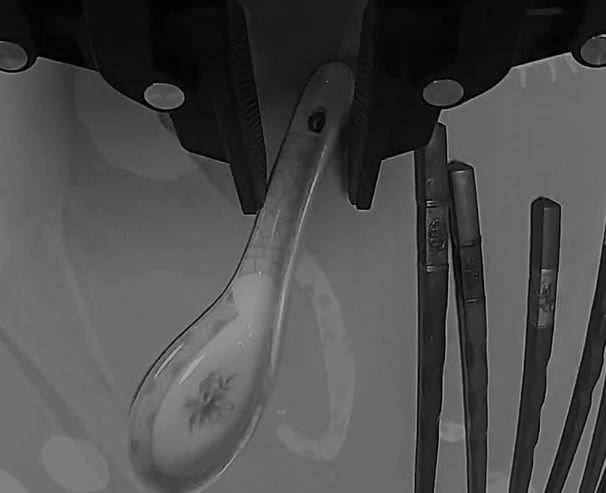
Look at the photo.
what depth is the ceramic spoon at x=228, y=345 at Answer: Around 13.7 cm.
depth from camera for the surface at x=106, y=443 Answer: Around 14.7 cm.
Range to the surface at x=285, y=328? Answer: Around 14.3 cm.
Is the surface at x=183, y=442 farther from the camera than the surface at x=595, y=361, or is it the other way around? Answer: The surface at x=595, y=361.
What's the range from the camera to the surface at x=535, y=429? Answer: Around 16.7 cm.
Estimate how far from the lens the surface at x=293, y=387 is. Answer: Around 15.0 cm.
